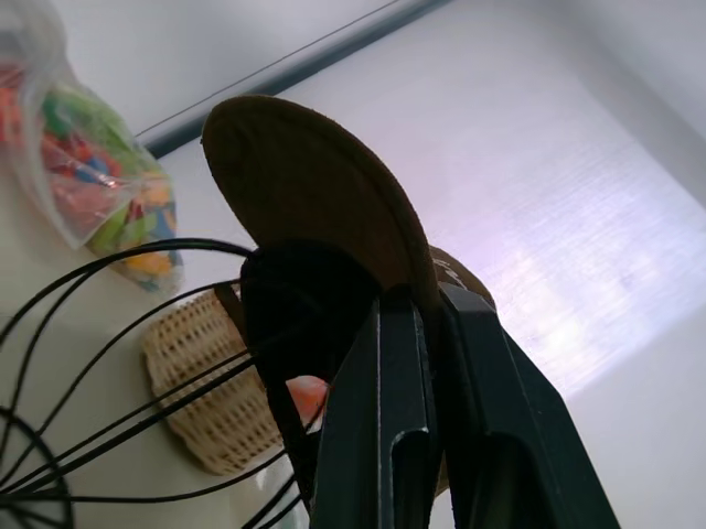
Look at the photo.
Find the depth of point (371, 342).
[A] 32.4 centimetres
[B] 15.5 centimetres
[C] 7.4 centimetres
C
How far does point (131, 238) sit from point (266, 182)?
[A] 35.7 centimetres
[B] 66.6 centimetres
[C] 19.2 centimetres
A
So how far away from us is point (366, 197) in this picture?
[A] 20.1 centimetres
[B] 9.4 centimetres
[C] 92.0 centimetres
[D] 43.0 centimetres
B
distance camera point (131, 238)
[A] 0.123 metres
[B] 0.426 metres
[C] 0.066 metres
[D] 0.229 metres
B
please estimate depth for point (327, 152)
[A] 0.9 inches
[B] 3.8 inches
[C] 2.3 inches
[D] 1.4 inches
B
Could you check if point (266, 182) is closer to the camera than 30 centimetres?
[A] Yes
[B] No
A
